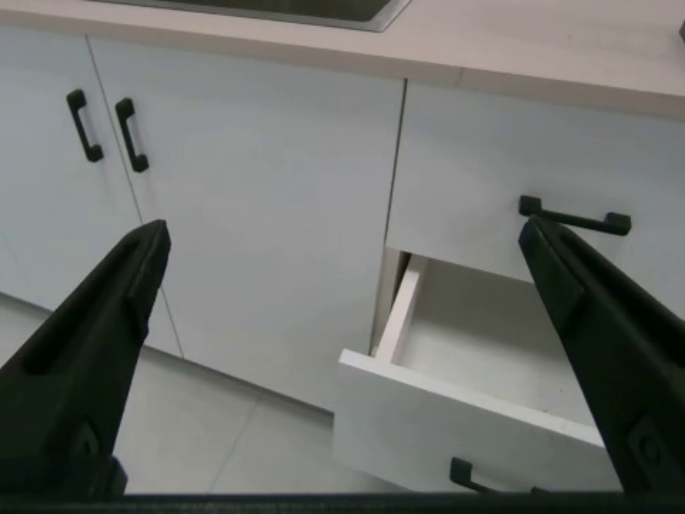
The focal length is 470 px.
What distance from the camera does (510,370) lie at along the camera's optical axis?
2.230 feet

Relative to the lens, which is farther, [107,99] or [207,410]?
[207,410]

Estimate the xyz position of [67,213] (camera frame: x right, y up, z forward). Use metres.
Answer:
(-0.466, 0.074, 0.762)

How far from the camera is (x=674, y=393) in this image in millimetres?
79

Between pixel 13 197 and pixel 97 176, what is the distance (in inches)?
9.26

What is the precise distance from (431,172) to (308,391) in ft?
1.665

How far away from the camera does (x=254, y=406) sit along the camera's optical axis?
0.969 metres

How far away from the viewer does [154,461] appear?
0.884 metres

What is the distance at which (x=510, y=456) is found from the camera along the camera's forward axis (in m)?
0.468

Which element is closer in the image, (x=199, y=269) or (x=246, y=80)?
(x=246, y=80)

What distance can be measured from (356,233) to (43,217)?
1.907 feet

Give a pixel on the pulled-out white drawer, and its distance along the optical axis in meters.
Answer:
[487,356], 0.696 meters

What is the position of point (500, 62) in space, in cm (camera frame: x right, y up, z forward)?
(14.4, 17.9, 43.8)

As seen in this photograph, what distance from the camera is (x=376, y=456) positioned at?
1.843 ft

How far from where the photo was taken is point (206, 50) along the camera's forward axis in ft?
1.604

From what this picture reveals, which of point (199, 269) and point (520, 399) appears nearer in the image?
point (520, 399)

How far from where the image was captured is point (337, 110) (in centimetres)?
50.4

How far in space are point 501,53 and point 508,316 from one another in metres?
0.425
